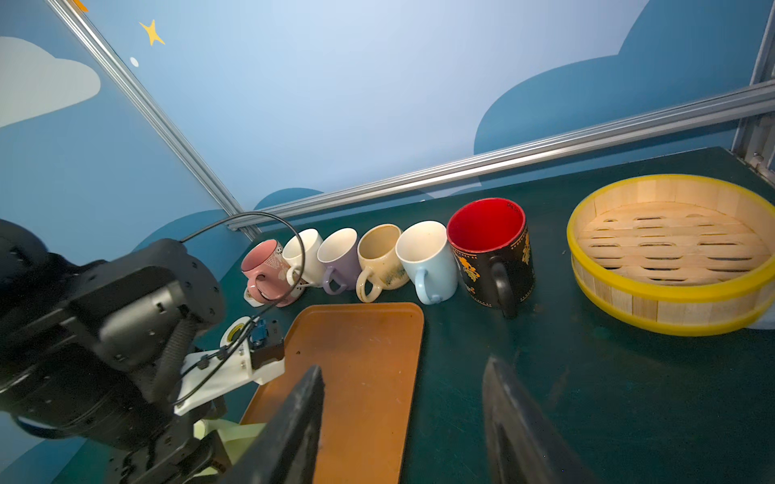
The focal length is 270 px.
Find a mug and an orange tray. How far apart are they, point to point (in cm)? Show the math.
Mug: pixel (488, 236), depth ≈ 42.5 cm
Orange tray: pixel (361, 340), depth ≈ 44.2 cm
Difference across the image ≈ 25.5 cm
Depth difference = 44.2 − 42.5 = 1.7 cm
Distance = √(difference across the image² + depth difference²) = √(25.5² + 1.7²) = 25.6 cm
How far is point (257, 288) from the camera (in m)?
0.517
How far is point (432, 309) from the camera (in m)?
0.431
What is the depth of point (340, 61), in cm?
53.5
